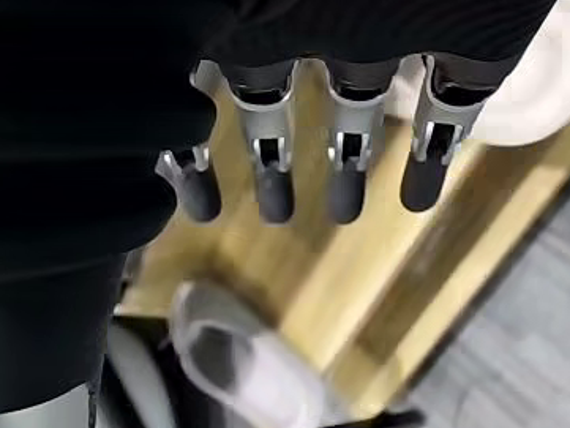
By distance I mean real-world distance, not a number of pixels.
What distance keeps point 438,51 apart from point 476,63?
1.3 cm

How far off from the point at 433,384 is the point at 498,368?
9.7cm

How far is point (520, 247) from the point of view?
64.1cm

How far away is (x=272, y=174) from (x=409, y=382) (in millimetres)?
621

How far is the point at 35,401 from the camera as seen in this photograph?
6.4 centimetres

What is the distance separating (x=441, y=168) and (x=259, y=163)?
0.06 m

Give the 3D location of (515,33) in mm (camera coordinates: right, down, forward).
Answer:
(38, -29, 87)

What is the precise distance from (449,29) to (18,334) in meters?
0.07

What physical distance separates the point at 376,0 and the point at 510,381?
0.65 meters

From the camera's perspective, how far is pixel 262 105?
14.7cm

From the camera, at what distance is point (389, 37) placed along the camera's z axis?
0.275ft

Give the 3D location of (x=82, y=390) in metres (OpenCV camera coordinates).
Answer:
(-0.029, 0.025, 0.069)

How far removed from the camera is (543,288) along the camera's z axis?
612 mm

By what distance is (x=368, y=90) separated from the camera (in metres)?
0.13

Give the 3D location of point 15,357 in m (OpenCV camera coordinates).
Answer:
(-0.032, 0.017, 0.060)

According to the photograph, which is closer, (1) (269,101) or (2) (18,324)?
(2) (18,324)

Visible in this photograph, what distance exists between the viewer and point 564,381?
56.9cm

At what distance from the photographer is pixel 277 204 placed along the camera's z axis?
18.7cm

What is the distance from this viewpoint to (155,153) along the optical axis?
0.07m

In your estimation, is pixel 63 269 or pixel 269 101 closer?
pixel 63 269

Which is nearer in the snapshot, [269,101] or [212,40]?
[212,40]
